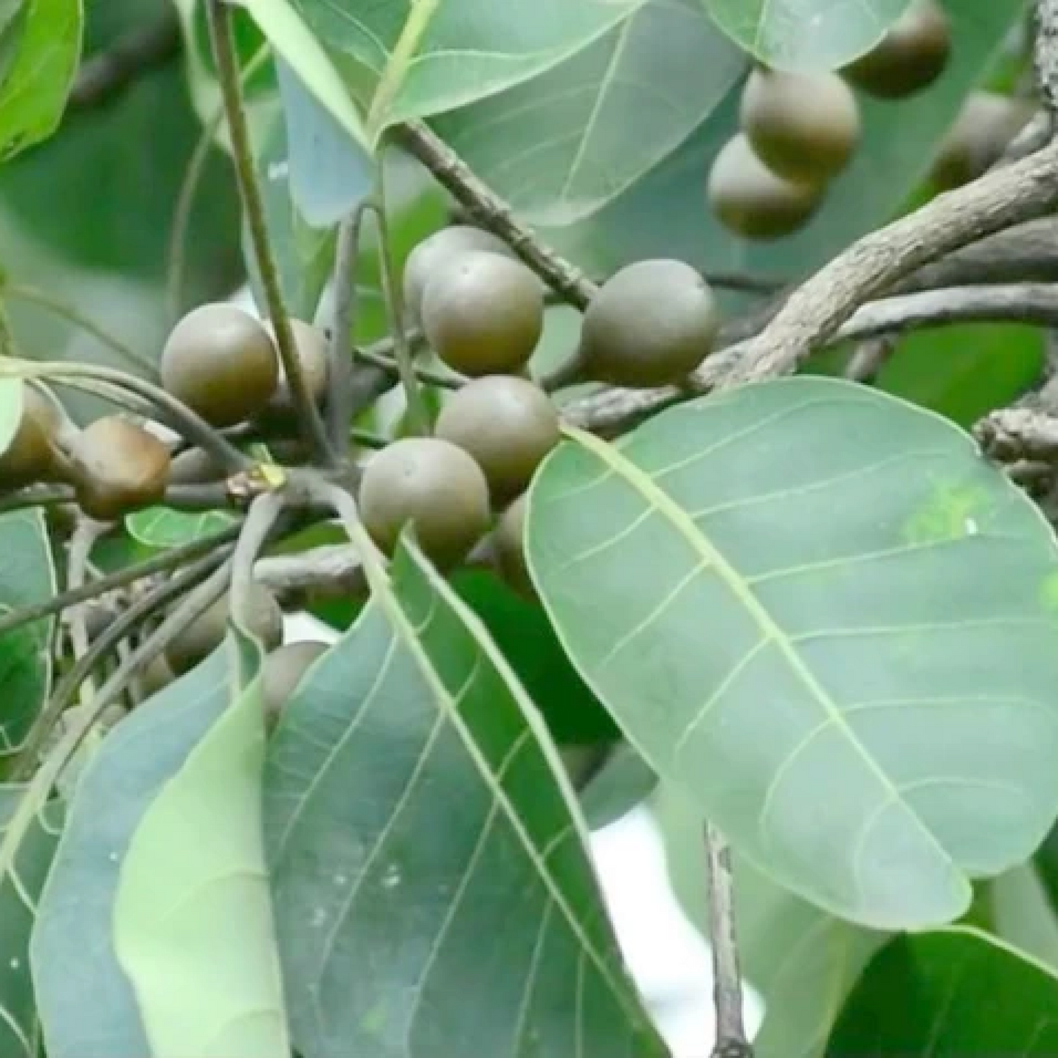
Between the point at (900, 263) and the unripe green fruit at (649, 325), how far is it? I need it in centimeters. Answer: 3.8
Which is the far one, the point at (553, 805) or the unripe green fruit at (649, 325)? Answer: unripe green fruit at (649, 325)
please estimate depth for the point at (824, 454)
I need it in centimeters. Answer: 42.4
Distance of the point at (900, 263) from the lens? I need it in centimeters. Answer: 47.8
How far is the point at (570, 549) from where the picture was taken? I need it in centimeters. Answer: 41.7
